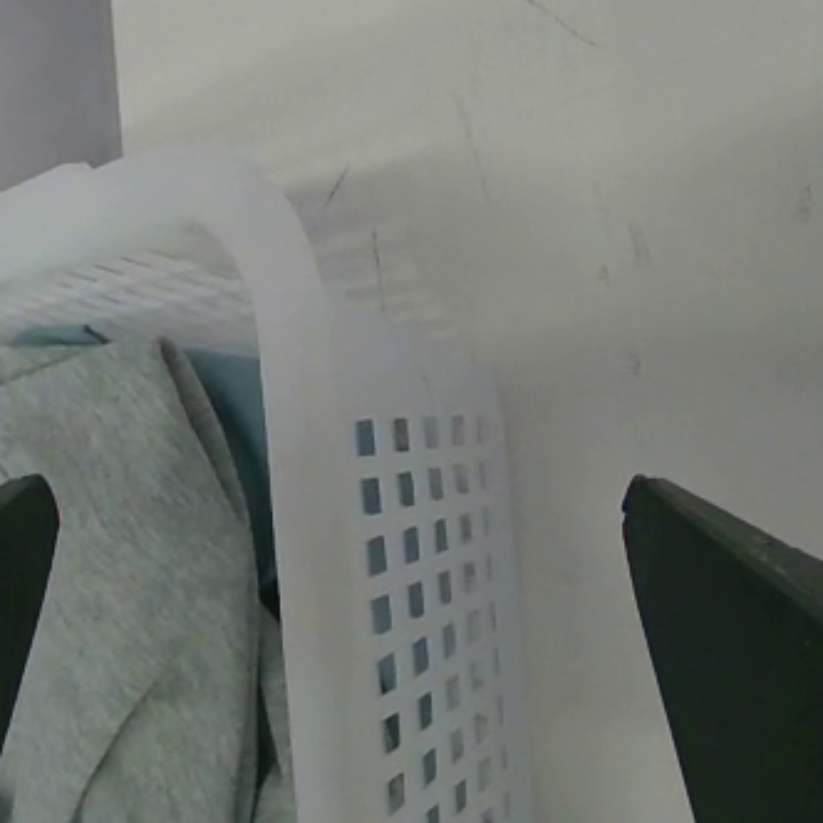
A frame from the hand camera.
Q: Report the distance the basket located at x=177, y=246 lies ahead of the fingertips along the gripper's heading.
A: about 5.4 cm
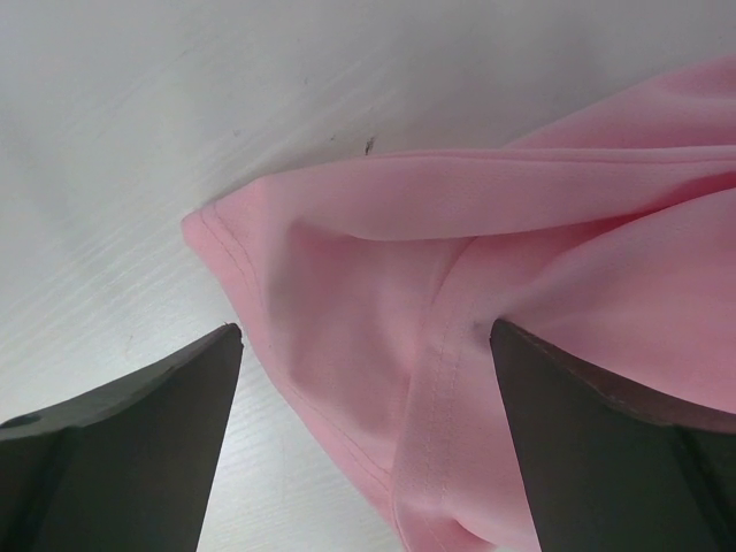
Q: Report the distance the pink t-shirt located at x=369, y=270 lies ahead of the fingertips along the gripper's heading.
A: about 2.0 cm
